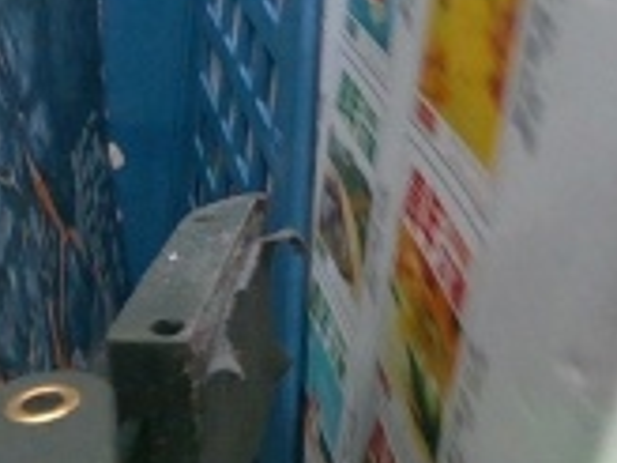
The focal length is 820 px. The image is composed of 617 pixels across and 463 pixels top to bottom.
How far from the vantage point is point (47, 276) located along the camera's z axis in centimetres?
17.1

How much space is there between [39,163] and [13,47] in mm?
25

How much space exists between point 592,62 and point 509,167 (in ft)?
0.037

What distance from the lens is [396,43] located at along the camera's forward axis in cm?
8.7

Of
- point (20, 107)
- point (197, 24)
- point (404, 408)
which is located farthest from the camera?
point (197, 24)

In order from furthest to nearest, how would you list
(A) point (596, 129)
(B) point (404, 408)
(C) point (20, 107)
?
(C) point (20, 107)
(B) point (404, 408)
(A) point (596, 129)

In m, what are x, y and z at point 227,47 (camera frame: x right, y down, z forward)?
(-0.018, -0.041, 0.184)

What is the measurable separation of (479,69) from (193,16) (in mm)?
161

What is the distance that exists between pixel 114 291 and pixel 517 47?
18.9cm

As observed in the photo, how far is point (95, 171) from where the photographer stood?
0.222m

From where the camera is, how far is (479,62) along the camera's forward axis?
7.2 centimetres

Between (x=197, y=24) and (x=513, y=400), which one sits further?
(x=197, y=24)

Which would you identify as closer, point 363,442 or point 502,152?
point 502,152

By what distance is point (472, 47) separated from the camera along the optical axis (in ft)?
0.240

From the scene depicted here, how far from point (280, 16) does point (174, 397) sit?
82mm

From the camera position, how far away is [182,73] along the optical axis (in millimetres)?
230

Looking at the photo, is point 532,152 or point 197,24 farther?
point 197,24

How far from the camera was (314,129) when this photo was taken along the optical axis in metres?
0.117

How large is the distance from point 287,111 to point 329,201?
0.124 feet

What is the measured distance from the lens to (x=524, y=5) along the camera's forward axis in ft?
0.207

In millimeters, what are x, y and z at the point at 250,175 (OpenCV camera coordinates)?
(-11, -12, 168)

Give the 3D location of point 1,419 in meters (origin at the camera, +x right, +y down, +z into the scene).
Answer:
(-0.025, 0.015, 0.069)

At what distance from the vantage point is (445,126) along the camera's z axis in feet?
0.217
